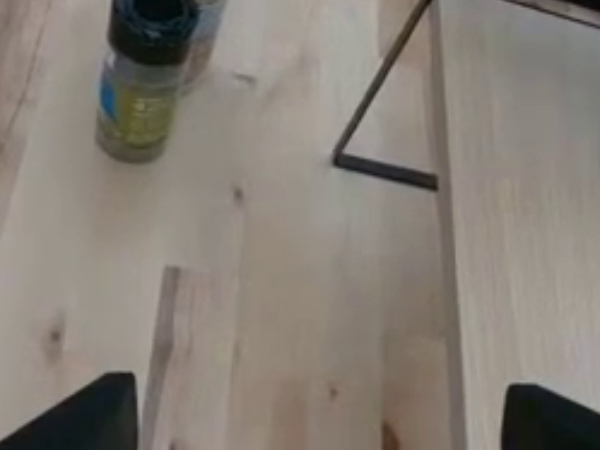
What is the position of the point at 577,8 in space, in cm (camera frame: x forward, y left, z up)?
(68.9, -23.3, 18.2)

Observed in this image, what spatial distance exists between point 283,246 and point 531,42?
0.18 meters

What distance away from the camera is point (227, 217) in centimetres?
46.8

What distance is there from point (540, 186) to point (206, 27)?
220mm

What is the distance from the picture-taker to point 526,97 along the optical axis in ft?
1.25

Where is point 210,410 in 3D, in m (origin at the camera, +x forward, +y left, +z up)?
(0.401, 0.047, -0.097)

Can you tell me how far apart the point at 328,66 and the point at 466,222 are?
265 millimetres

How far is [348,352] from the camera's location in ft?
1.46

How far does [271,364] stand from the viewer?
0.43 m

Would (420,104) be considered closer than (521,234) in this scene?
No

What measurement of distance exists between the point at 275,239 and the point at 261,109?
0.10 metres

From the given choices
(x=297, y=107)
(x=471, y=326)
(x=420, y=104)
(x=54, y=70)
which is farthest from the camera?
(x=420, y=104)

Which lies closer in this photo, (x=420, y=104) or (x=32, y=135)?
(x=32, y=135)

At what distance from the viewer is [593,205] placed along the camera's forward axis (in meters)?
0.36

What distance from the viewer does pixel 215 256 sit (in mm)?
452

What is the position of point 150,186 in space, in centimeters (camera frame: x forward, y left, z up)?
(46.3, 8.9, 2.2)

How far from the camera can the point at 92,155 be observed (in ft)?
1.52

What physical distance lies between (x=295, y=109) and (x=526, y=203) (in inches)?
8.75

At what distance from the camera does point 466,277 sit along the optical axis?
0.31 meters

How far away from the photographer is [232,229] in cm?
46.5

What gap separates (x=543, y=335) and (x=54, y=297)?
0.25 m

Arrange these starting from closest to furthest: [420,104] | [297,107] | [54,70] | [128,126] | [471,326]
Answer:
[471,326], [128,126], [54,70], [297,107], [420,104]

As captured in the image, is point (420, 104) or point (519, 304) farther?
point (420, 104)
